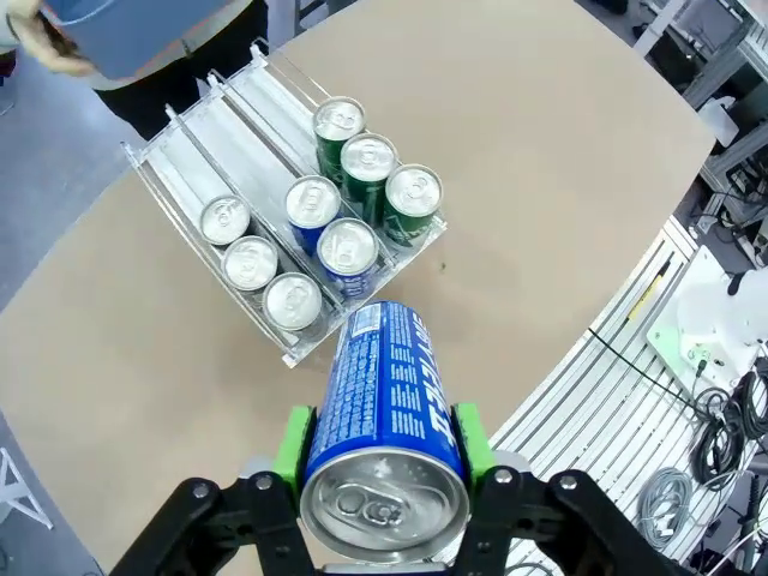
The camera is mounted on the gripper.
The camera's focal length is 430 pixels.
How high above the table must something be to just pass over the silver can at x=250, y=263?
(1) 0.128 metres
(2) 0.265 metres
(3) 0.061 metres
1

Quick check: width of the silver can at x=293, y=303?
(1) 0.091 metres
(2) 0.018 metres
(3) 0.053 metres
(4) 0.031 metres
3

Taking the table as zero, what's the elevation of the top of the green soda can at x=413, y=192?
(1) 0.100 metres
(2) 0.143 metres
2

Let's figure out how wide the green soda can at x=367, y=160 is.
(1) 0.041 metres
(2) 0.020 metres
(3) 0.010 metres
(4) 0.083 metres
1

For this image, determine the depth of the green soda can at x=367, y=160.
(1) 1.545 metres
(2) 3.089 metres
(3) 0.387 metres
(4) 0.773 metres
3

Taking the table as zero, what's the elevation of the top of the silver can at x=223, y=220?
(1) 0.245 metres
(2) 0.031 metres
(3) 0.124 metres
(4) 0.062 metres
3

